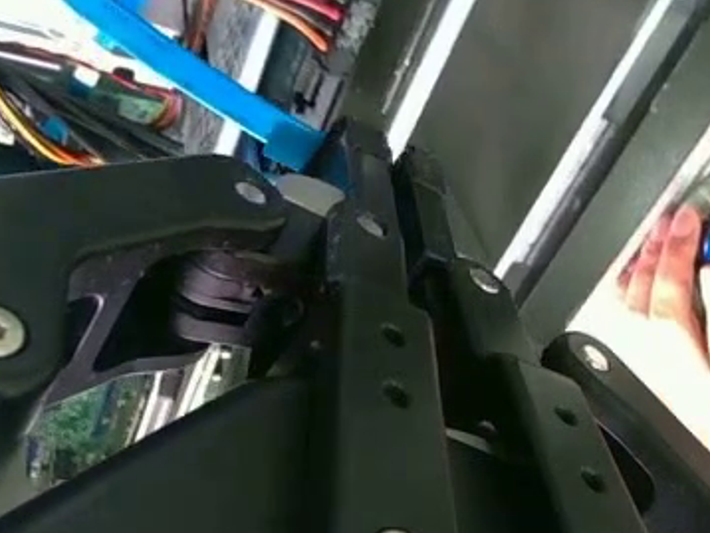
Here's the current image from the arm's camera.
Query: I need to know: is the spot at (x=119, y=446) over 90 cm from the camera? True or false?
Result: false
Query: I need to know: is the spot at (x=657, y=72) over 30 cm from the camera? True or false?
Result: false
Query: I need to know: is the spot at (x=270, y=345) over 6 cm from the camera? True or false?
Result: true
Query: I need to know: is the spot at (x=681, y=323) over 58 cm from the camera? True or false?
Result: false
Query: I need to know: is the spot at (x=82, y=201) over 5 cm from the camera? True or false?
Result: true
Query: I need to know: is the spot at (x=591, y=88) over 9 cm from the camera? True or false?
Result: true
